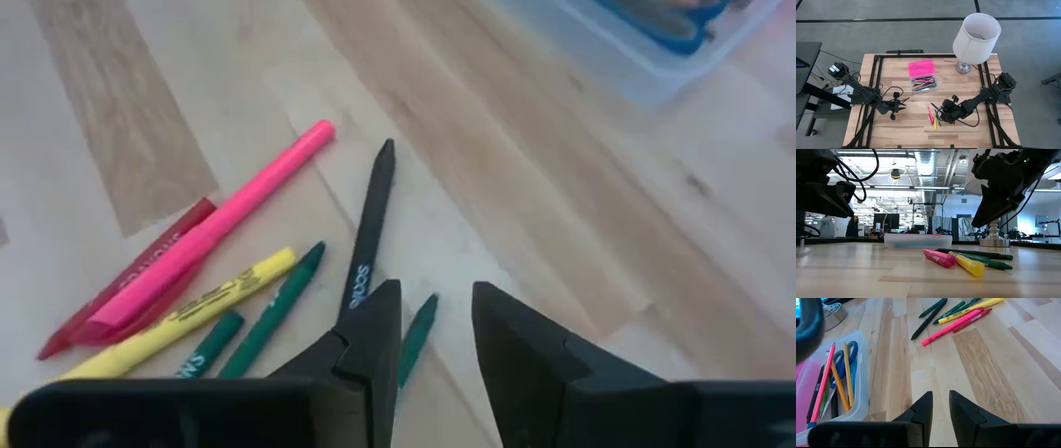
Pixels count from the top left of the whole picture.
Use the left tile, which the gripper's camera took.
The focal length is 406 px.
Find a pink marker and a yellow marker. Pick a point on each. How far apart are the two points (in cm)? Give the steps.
Pink marker: pixel (219, 224), depth ≈ 17.0 cm
Yellow marker: pixel (181, 320), depth ≈ 15.6 cm
Gap in the image plane ≈ 3.8 cm
Depth gap = 17.0 - 15.6 = 1.4 cm
Straight-line distance = √(gap in the image plane² + depth gap²) = √(3.8² + 1.4²) = 4.0 cm
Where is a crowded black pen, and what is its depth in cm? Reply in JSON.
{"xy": [368, 224], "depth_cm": 17.2}
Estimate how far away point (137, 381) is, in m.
0.04
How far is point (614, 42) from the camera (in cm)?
17.9
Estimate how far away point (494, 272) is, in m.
0.17
